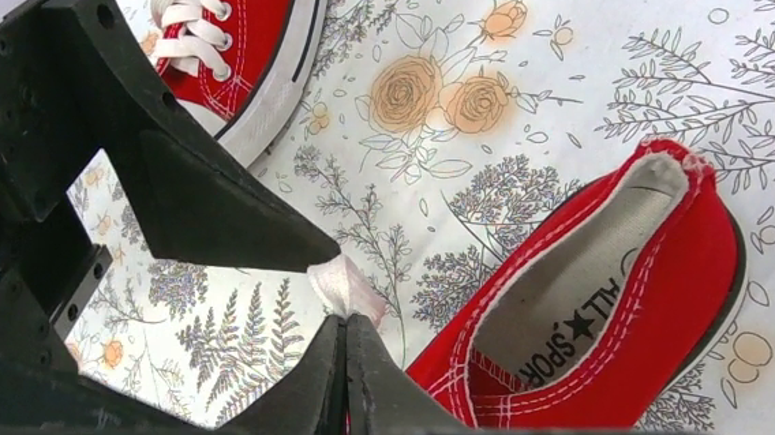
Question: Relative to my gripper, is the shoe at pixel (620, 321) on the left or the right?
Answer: Right

